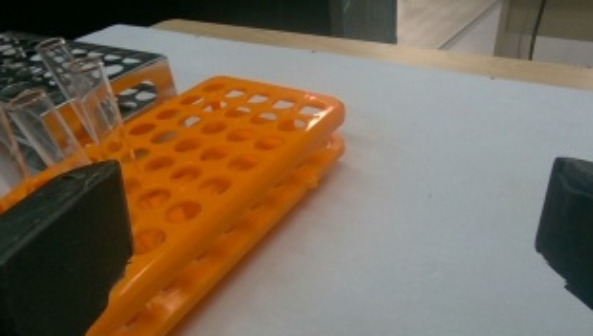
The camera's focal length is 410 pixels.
**Question:** In this picture, how far from the camera is the orange plastic rack at column 204, row 168 (inches)? Digits only.
**Answer:** 8.9

**Question:** Is the point at column 519, row 126 less than 9 inches out from the lens?
**Answer:** no

**Question:** What's the camera depth reading for the point at column 137, row 200 (inches)? Digits only.
**Answer:** 8.4

**Question:** Would you say the point at column 538, row 190 or the point at column 331, row 40 is farther from the camera?
**Answer:** point at column 331, row 40

**Question:** Tell me the distance from the viewpoint to the point at column 586, row 27. (Unit: inches) Digits only.
**Answer:** 50.6

